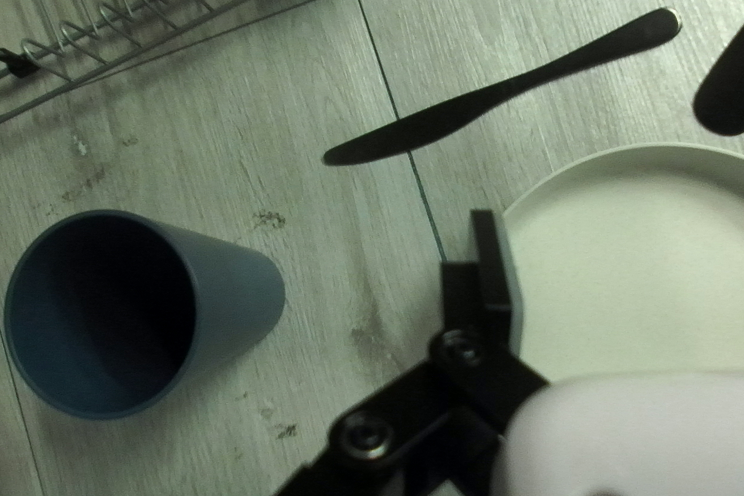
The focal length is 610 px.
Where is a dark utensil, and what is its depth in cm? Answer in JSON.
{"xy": [652, 30], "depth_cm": 38.1}
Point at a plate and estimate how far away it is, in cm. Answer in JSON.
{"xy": [686, 253], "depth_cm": 37.5}
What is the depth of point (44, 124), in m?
0.424
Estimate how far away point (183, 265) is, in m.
0.250
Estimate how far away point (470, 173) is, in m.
0.393
